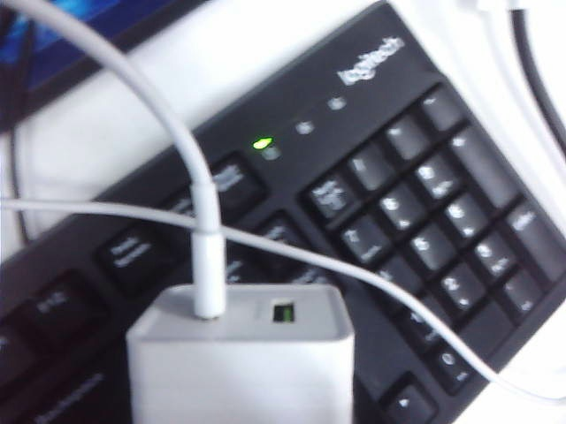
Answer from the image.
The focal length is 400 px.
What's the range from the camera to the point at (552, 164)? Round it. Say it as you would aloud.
nineteen centimetres
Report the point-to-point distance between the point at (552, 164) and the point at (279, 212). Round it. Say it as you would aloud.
fourteen centimetres
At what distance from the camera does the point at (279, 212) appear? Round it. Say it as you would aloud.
fourteen centimetres
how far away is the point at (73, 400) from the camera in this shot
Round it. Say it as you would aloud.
twelve centimetres
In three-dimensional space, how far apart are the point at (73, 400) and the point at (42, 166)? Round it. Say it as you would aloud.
seven centimetres
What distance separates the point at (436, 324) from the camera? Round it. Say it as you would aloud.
fifteen centimetres
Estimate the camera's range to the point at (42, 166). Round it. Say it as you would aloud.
thirteen centimetres
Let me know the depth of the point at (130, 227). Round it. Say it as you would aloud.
twelve centimetres
